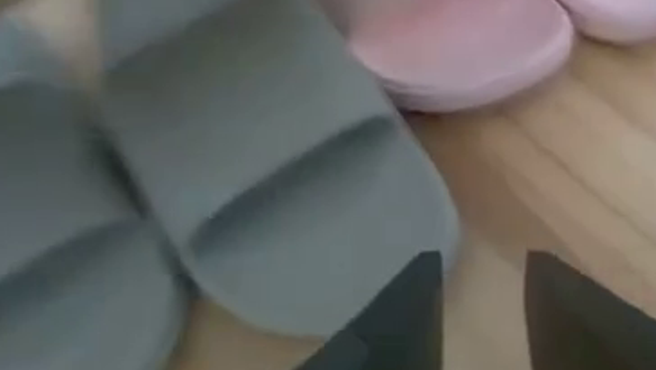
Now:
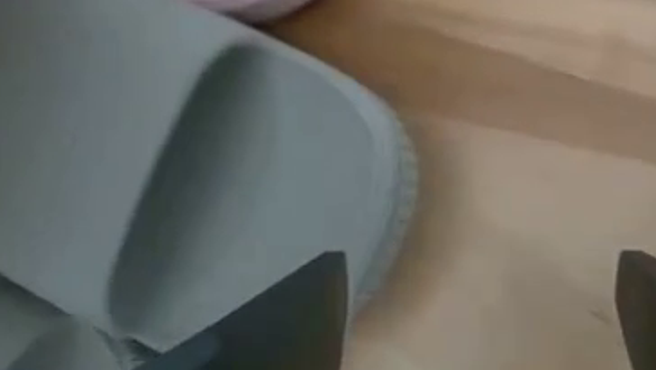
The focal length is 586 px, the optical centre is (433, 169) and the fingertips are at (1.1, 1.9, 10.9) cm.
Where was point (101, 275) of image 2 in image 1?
[204, 212]
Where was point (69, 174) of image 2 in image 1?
[226, 133]
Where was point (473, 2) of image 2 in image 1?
[542, 182]
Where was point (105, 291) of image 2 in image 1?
[199, 225]
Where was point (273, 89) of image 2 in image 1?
[387, 156]
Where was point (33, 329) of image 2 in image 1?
[110, 214]
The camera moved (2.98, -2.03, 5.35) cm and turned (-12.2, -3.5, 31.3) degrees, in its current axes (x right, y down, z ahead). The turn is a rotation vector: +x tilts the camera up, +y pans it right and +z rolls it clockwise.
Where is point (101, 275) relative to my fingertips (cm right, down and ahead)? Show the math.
Same point in image 1: (204, 212)
Lens distortion: small
Without the rotation = (204, 212) rotated by (12.2, 3.5, -31.3) degrees = (266, 193)
Parallax in x = 266 - 101 = 165 px
Pixels from centre = 266 - 433 = -167 px
Depth = (focal length * move right - pixels from centre * move ahead) / parallax = (586 * 2.98 - (-167) * 5.35) / 165 = (1746.28 - (-893.45)) / 165 = 2639.73 / 165 = 16.0 cm
Right of the camera = (x - centre x) * depth / focal length = (101 - 433) * 16.0 / 586 = -9.1 cm
Down from the camera = (y - centre y) * depth / focal length = (275 - 169) * 16.0 / 586 = 2.9 cm
From the fingertips = (right, down, depth) - fingertips = (-9.1, 2.9, 16.0) - (1.1, 1.9, 10.9) = (-10.2, 1.0, 5.1) cm
Between the fingers? no
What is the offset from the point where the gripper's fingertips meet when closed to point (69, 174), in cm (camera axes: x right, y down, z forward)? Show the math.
Same point in image 1: (226, 133)
Lens distortion: small
Without the rotation = (226, 133) rotated by (12.2, 3.5, -31.3) degrees = (239, 117)
Parallax in x = 239 - 69 = 170 px
Pixels from centre = 239 - 433 = -194 px
Depth = (focal length * move right - pixels from centre * move ahead) / parallax = (586 * 2.98 - (-194) * 5.35) / 170 = (1746.28 - (-1037.9)) / 170 = 2784.18 / 170 = 16.4 cm
Right of the camera = (x - centre x) * depth / focal length = (69 - 433) * 16.4 / 586 = -10.2 cm
Down from the camera = (y - centre y) * depth / focal length = (174 - 169) * 16.4 / 586 = 0.1 cm
From the fingertips = (right, down, depth) - fingertips = (-10.2, 0.1, 16.4) - (1.1, 1.9, 10.9) = (-11.3, -1.8, 5.5) cm
Between the fingers? no
